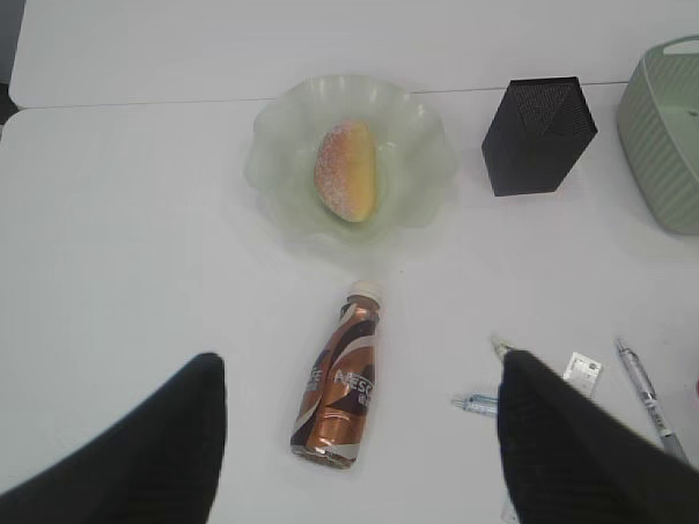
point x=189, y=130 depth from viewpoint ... 25.8 inches
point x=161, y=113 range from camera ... 26.1 inches
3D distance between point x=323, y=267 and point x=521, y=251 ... 8.4 inches
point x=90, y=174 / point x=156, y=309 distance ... 7.2 inches
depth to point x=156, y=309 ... 22.2 inches
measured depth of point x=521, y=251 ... 24.0 inches
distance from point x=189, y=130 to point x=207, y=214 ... 4.6 inches
